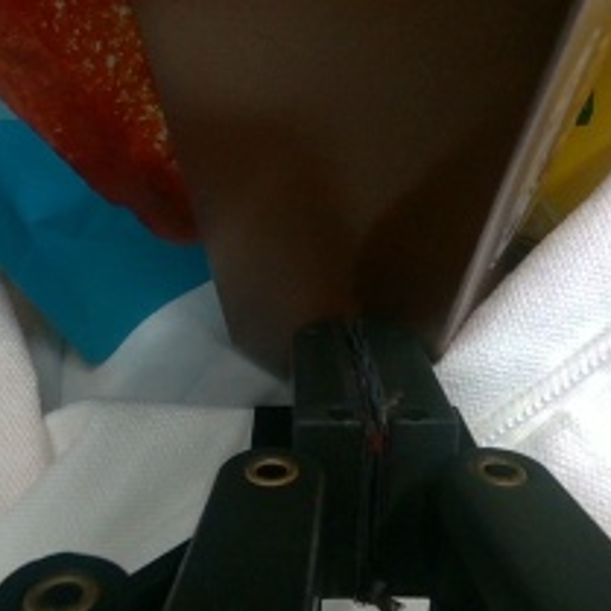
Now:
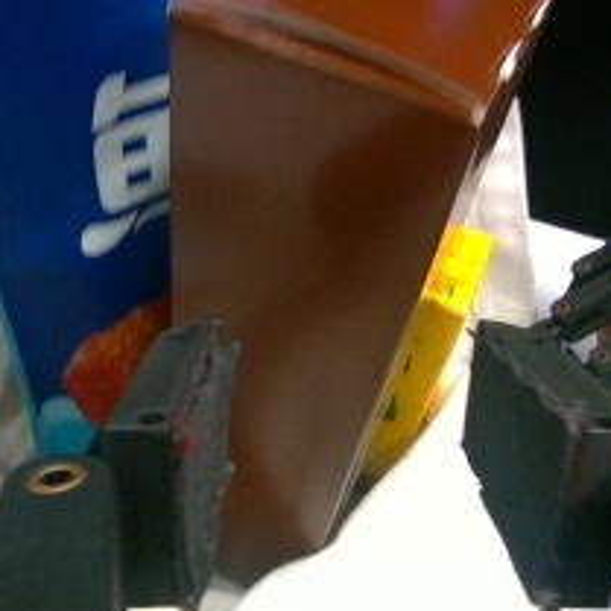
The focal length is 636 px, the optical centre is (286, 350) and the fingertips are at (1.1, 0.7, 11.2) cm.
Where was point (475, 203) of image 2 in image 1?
out of view
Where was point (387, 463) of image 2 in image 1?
[563, 208]
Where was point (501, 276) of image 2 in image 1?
out of view
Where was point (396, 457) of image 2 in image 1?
[582, 194]
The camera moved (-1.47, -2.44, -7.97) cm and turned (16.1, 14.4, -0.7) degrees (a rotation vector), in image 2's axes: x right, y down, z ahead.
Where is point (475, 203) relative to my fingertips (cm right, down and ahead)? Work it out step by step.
In image 1: out of view, so can't triangulate
Depth ≈ 28.4 cm
Right of the camera = (x - centre x) · depth / focal length = (475 - 286) · 28.4 / 636 = 8.4 cm
Down from the camera = (y - centre y) · depth / focal length = (203 - 350) · 28.4 / 636 = -6.6 cm
From the fingertips = (right, down, depth) - fingertips = (8.4, -6.6, 28.4) - (1.1, 0.7, 11.2) = (7.3, -7.3, 17.2) cm
Would closing now pinch that exact spot? no
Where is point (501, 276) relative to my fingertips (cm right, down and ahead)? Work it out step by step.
In image 1: out of view, so can't triangulate
Depth ≈ 28.2 cm
Right of the camera = (x - centre x) · depth / focal length = (501 - 286) · 28.2 / 636 = 9.5 cm
Down from the camera = (y - centre y) · depth / focal length = (276 - 350) · 28.2 / 636 = -3.3 cm
From the fingertips = (right, down, depth) - fingertips = (9.5, -3.3, 28.2) - (1.1, 0.7, 11.2) = (8.4, -4.0, 17.0) cm
Would closing now pinch that exact spot? no
